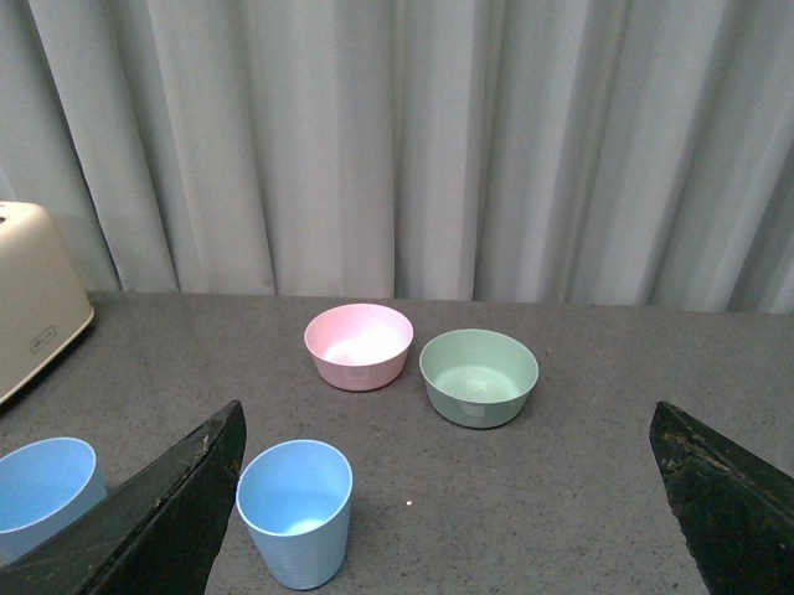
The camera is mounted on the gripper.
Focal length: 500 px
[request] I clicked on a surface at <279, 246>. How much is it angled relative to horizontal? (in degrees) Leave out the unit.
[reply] 88
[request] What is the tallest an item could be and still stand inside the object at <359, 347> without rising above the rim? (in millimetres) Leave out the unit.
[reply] 42
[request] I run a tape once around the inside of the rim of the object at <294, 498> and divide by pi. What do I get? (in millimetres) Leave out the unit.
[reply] 72
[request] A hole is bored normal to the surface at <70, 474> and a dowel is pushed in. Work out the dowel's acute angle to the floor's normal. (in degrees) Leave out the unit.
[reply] 75
